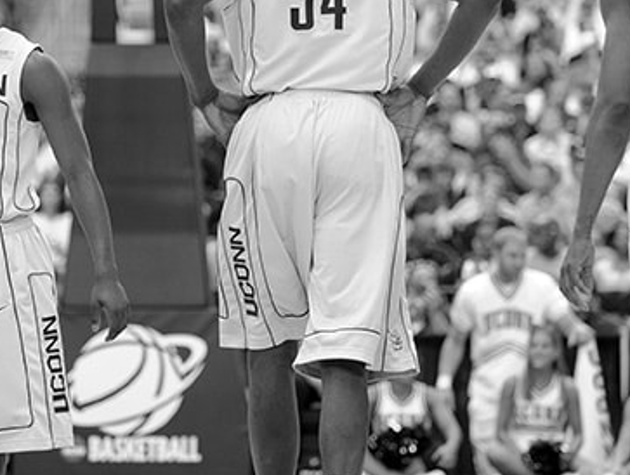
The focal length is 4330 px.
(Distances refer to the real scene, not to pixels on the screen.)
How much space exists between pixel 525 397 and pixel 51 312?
42.2 ft

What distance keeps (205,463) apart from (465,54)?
37.3 ft

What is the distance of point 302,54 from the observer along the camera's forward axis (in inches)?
546

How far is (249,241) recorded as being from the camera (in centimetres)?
1394

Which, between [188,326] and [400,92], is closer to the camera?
[400,92]

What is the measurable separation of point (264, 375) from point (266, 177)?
752 mm

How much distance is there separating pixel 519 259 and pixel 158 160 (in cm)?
228

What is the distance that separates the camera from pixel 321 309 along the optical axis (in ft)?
44.5

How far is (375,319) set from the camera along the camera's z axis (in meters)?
13.5

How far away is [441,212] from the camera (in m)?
31.2

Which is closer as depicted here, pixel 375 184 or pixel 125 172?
pixel 375 184

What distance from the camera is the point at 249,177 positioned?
45.7 feet

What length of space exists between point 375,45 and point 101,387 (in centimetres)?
1181

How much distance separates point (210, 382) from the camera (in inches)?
1007

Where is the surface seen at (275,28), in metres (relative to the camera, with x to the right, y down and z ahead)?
(-0.13, -0.67, 13.92)

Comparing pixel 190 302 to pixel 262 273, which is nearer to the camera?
pixel 262 273

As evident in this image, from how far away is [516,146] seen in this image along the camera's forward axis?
108ft

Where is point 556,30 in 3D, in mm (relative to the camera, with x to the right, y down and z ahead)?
(2058, -1770, 37037)

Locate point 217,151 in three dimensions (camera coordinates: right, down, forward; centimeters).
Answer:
(-74, -66, 3314)

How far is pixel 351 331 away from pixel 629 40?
1363mm

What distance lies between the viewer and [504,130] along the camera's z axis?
33.1 meters
